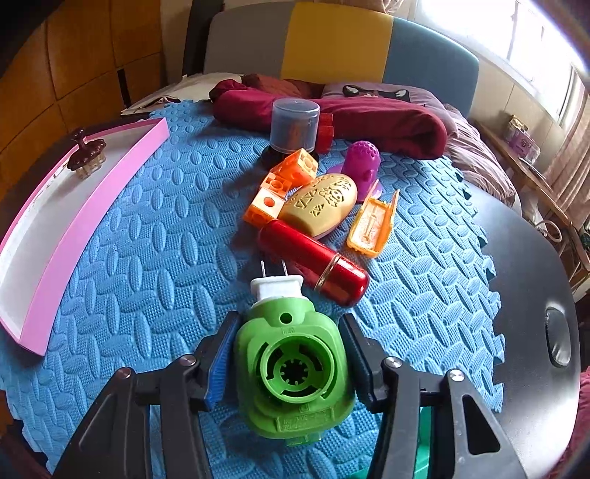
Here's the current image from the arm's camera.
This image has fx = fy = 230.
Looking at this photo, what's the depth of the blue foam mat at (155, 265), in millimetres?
Close to 140 millimetres.

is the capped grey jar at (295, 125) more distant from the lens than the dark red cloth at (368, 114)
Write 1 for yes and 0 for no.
0

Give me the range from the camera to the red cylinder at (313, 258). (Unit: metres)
Somewhere near 0.125 metres.

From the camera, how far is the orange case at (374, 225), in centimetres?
Somewhere near 15.2 centimetres.

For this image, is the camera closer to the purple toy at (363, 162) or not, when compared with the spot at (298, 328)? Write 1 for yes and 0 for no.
0

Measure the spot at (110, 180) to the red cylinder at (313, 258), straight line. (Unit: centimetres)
I'd say 20.2 centimetres.

